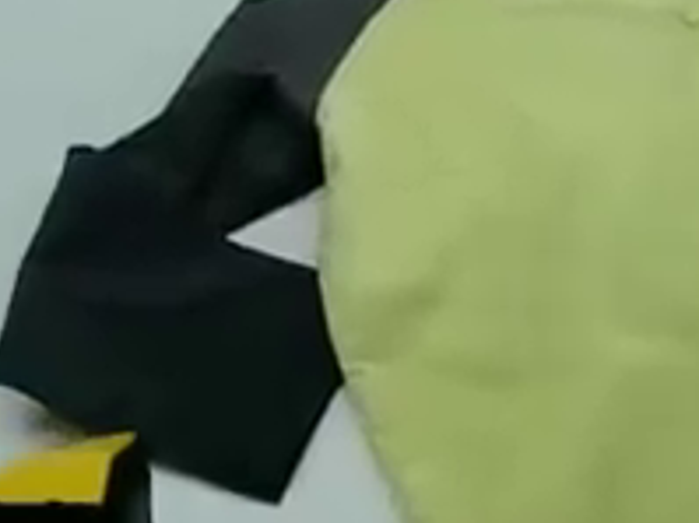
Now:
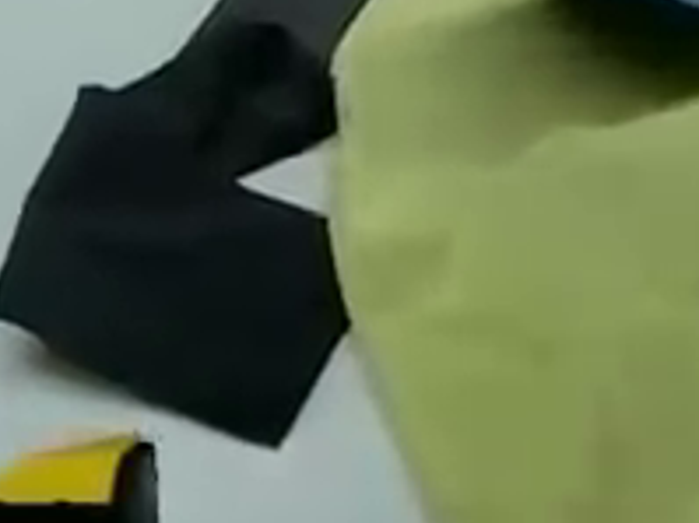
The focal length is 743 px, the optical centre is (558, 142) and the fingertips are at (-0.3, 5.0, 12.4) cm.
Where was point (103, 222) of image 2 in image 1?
[98, 284]
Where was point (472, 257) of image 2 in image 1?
[465, 302]
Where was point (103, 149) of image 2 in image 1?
[94, 209]
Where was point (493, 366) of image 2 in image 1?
[490, 409]
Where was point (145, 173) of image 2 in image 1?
[137, 233]
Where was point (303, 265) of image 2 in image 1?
[295, 320]
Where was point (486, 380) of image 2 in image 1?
[483, 424]
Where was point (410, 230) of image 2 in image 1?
[401, 278]
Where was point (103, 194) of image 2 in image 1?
[97, 256]
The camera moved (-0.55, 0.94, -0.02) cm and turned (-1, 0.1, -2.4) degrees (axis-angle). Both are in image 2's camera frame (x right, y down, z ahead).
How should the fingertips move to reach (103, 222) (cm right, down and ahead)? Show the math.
Match in image 1: (98, 284)
Lens distortion: too large to triangulate
Depth by eye: about 21.6 cm
Right of the camera: about -15.4 cm
Down from the camera: about 2.7 cm
Offset = (right, down, depth) - fingertips = (-15.4, 2.7, 21.6) - (-0.3, 5.0, 12.4) = (-15.1, -2.3, 9.2) cm
Would the fingertips close on that exact spot? no
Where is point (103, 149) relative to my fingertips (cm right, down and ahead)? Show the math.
Match in image 1: (94, 209)
Lens distortion: too large to triangulate
Depth by eye: about 23.6 cm
Right of the camera: about -16.8 cm
Down from the camera: about 0.3 cm
Offset = (right, down, depth) - fingertips = (-16.8, 0.3, 23.6) - (-0.3, 5.0, 12.4) = (-16.5, -4.7, 11.2) cm
Would the fingertips close on that exact spot? no
